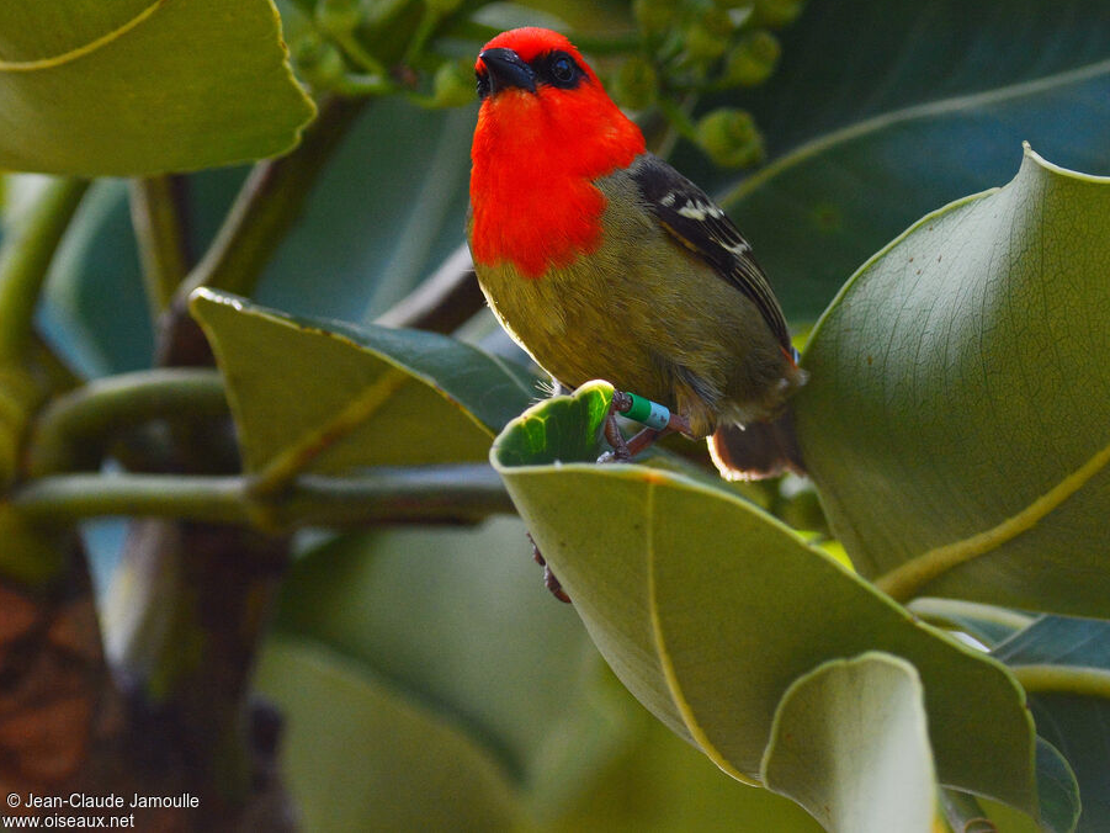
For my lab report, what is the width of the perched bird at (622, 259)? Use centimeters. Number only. 5.0
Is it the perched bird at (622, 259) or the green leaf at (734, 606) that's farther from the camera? perched bird
